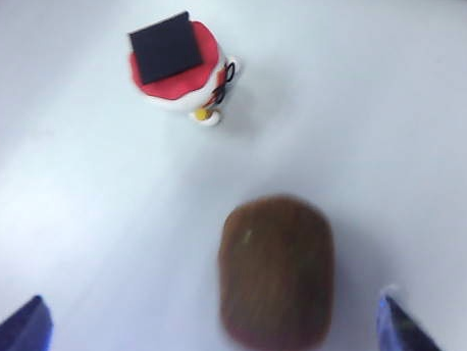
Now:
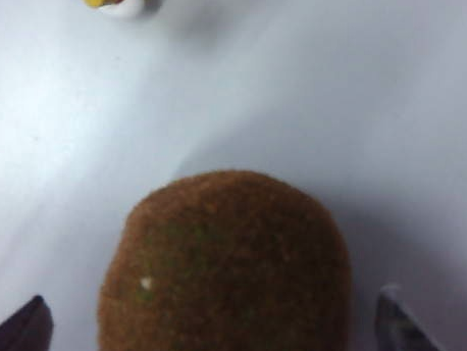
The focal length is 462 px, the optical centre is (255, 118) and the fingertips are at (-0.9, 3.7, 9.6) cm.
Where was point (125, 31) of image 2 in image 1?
[204, 133]
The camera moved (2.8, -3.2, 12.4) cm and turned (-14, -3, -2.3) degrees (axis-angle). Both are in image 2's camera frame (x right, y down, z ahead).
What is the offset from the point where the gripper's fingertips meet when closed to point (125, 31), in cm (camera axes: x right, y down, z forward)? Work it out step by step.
Match in image 1: (204, 133)
Lens distortion: small
Without the rotation = (204, 133) rotated by (14, 3, 2.3) degrees = (229, 17)
Shift in x = 229 - 125 = 104 px
Pixels from centre = 229 - 255 = -26 px
Depth = (focal length * move right - pixels from centre * move ahead) / shift = (462 * 2.8 - (-26) * 12.4) / 104 = (1293.6 - (-322.4)) / 104 = 1616 / 104 = 15.5 cm
Right of the camera = (x - centre x) * depth / focal length = (125 - 255) * 15.5 / 462 = -4.4 cm
Down from the camera = (y - centre y) * depth / focal length = (31 - 118) * 15.5 / 462 = -2.9 cm
From the fingertips = (right, down, depth) - fingertips = (-4.4, -2.9, 15.5) - (-0.9, 3.7, 9.6) = (-3.5, -6.6, 5.9) cm
Is that point where the fingertips would close? no
